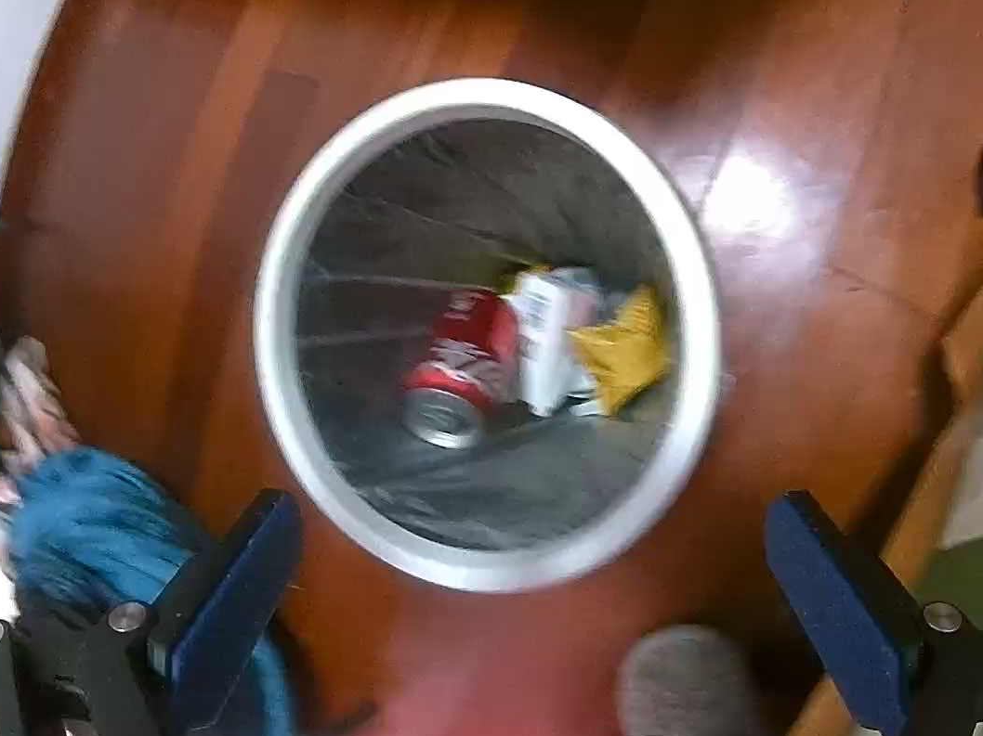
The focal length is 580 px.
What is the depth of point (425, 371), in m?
0.365
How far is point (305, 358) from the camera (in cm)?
31.9
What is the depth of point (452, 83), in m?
0.251
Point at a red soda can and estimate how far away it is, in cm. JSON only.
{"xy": [467, 374], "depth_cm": 36.5}
